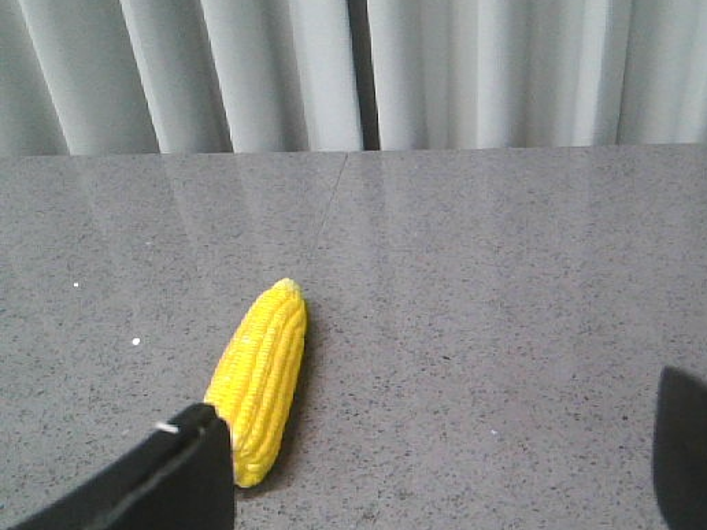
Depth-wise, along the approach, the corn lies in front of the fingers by 240 mm.
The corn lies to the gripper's left.
